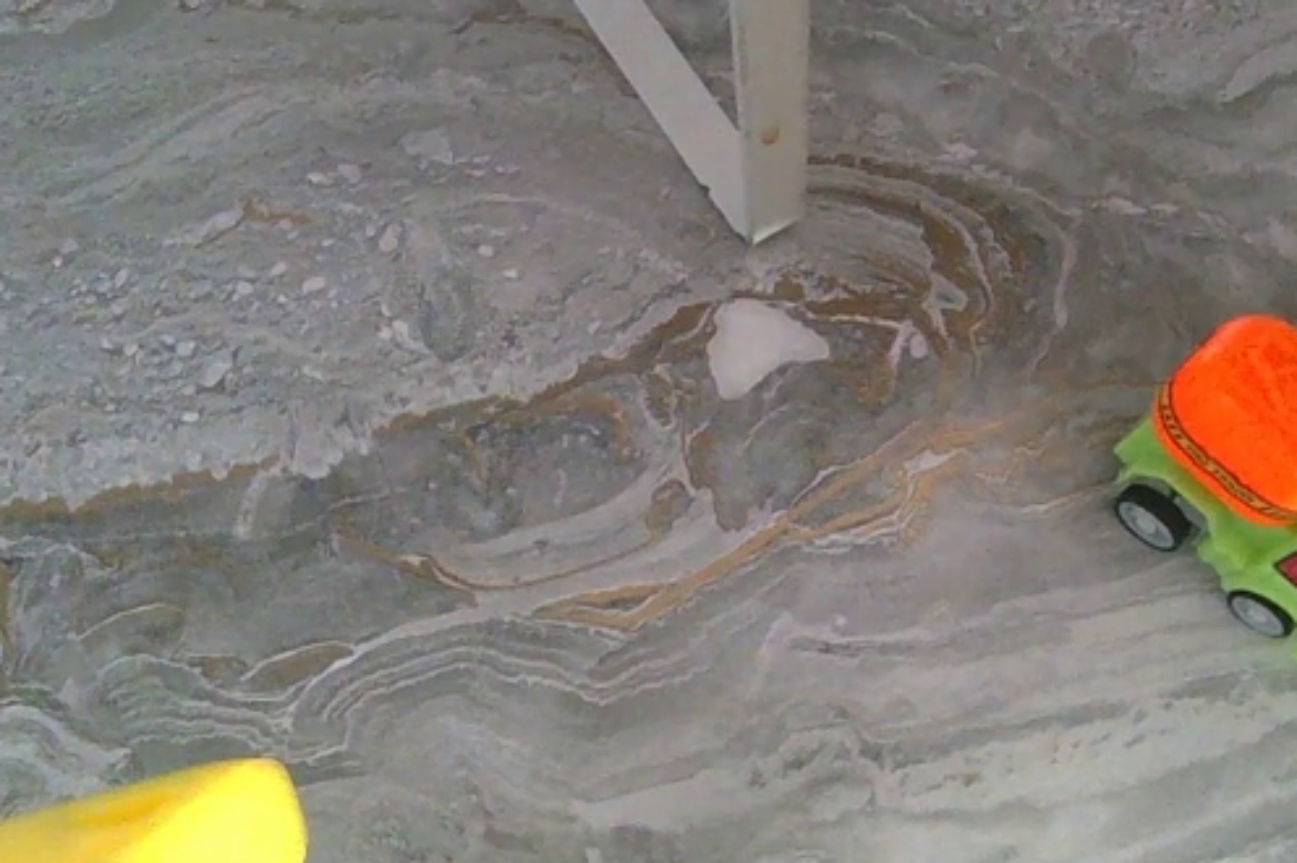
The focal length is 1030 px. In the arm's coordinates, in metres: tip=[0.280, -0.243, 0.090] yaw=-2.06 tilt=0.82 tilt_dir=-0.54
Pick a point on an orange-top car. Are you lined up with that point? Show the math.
Orange-top car: pixel (1261, 458)
Going straight down, the gripper lands at: (777, 812)
Gap right in the picture ≈ 0.069 m
Gap up in the picture ≈ 0.048 m
Picture right, in the arm's axes = (cos(yaw), sin(yaw)) = (cos(-2.06), sin(-2.06)) = (-0.470, -0.883)
Picture up, in the arm's axes = (-sin(yaw), cos(yaw)) = (0.883, -0.470)
Move = gap right × picture right + gap up × picture up = 0.069 × (-0.470, -0.883) + 0.048 × (0.883, -0.470) = (0.010, -0.083) m
New position = tip + move = (0.280, -0.243) + (0.010, -0.083) = (0.290, -0.326) m
Length of the move = √(0.010² + (-0.083)²) = 0.084 m
Lined up (within 0.02 m)? 0.084 ≥ 0.02, so no
